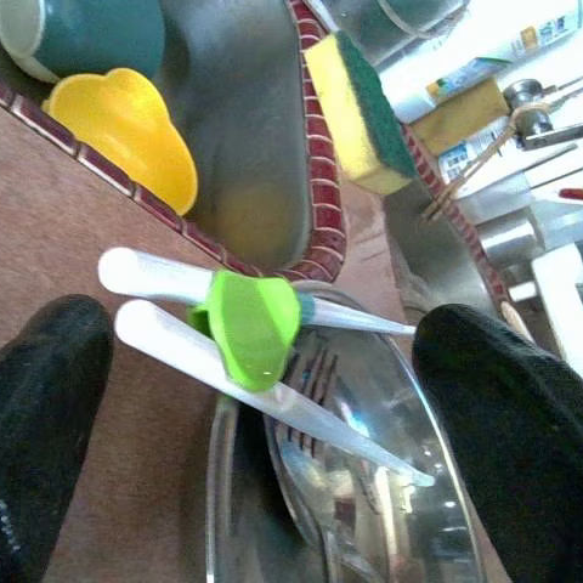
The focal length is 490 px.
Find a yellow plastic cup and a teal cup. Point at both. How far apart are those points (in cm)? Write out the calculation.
Yellow plastic cup: at (115, 112), depth ≈ 32.3 cm
Teal cup: at (58, 39), depth ≈ 31.2 cm
Difference in the image plane ≈ 5.6 cm
Depth difference = 32.3 − 31.2 = 1.1 cm
Total distance = √(difference in the image plane² + depth difference²) = √(5.6² + 1.1²) = 5.7 cm
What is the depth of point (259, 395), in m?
0.10
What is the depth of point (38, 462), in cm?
6.7
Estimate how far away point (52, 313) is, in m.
0.09
